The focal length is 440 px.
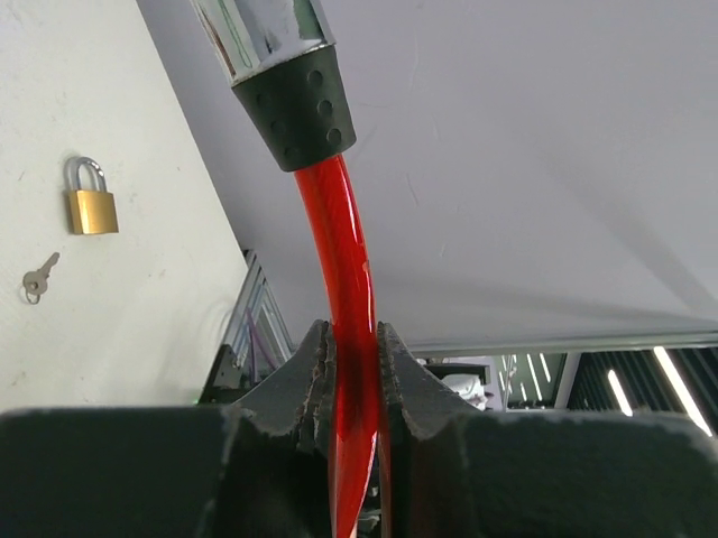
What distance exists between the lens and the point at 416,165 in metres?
0.677

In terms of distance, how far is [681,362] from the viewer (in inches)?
114.90

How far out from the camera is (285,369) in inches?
3.78

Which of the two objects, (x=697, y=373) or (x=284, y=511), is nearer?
(x=284, y=511)

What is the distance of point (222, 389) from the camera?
62.5 cm

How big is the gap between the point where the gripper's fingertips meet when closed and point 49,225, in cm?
34.6

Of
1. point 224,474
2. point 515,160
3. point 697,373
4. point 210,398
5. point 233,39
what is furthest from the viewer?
point 697,373

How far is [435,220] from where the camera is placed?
742mm

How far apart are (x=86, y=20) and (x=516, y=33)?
0.484m

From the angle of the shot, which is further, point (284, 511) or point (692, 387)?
point (692, 387)

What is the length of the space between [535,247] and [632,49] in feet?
1.055

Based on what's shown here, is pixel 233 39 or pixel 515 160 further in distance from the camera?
pixel 515 160

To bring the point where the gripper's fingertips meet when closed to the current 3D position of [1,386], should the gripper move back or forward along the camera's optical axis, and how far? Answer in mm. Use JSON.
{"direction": "forward", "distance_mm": 167}

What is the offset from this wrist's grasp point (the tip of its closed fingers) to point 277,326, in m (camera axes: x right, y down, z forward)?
(-0.168, 0.091, 0.752)

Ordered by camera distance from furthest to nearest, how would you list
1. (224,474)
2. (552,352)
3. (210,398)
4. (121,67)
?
(552,352) → (210,398) → (121,67) → (224,474)

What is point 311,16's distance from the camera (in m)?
0.085

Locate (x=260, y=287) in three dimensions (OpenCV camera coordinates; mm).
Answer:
(-187, 27, 835)

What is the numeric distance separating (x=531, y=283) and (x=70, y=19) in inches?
30.11

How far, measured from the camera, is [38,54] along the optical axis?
0.371m

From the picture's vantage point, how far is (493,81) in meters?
0.588

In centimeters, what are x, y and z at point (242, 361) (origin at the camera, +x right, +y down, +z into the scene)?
(-19.0, 14.4, 71.7)

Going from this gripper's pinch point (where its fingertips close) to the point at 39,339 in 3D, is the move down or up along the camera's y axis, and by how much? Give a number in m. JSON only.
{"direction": "down", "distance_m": 0.035}

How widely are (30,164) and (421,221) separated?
0.538 metres

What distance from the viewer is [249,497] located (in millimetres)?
44

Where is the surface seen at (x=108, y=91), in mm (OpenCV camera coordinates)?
(-261, -189, 452)

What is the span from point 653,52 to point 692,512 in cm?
69.5

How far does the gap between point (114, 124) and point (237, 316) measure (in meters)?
0.347
